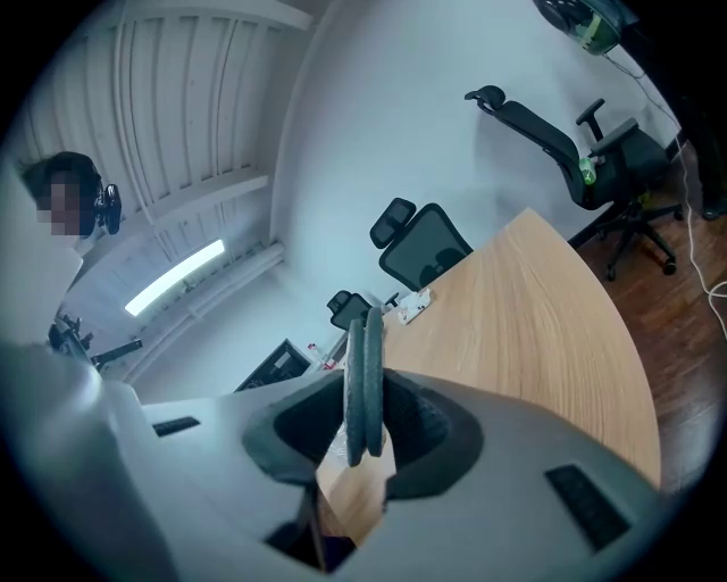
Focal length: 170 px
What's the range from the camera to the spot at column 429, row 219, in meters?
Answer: approx. 0.968 m
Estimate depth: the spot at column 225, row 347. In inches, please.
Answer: approx. 90.2 in
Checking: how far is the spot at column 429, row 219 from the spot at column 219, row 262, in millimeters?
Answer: approx. 3169 mm
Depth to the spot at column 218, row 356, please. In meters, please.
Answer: approx. 2.181 m
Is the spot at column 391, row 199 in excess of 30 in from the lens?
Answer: yes
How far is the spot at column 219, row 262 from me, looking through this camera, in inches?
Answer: approx. 94.5 in
